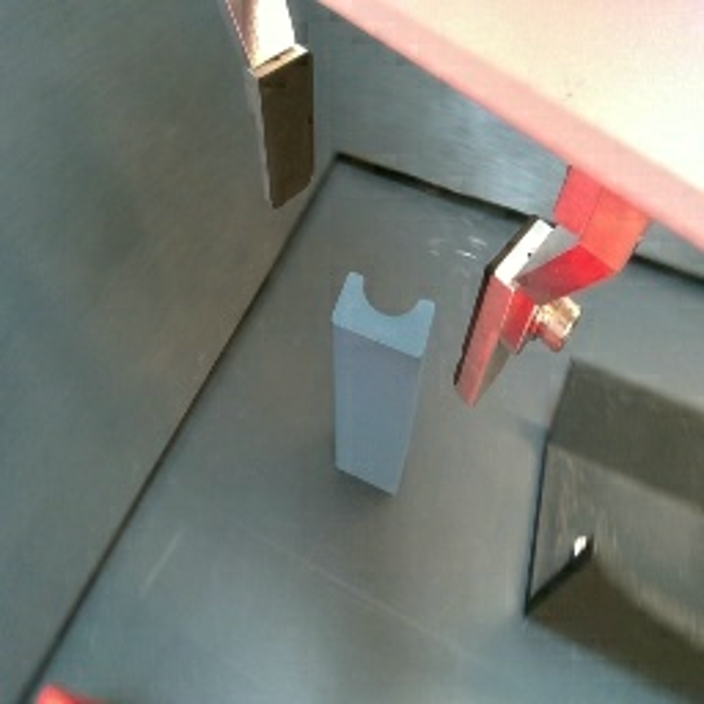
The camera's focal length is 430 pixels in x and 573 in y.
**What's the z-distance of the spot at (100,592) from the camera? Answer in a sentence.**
The z-distance from the camera to the spot at (100,592) is 0.222 metres.

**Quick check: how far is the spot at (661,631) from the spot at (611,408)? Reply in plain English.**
Straight-line distance, the spot at (661,631) to the spot at (611,408): 0.097 metres.

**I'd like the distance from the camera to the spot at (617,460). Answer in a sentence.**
The spot at (617,460) lies at roughly 0.243 metres from the camera.

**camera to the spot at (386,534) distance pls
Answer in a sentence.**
As far as I can tell, the spot at (386,534) is 0.236 metres from the camera.

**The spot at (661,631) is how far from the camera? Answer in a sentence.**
From the viewpoint of this photo, the spot at (661,631) is 0.168 metres away.

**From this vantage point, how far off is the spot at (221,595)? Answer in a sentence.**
The camera is separated from the spot at (221,595) by 0.222 metres.

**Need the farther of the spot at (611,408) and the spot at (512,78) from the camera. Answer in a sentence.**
Seen from the camera, of the spot at (611,408) and the spot at (512,78) the further one is the spot at (611,408).

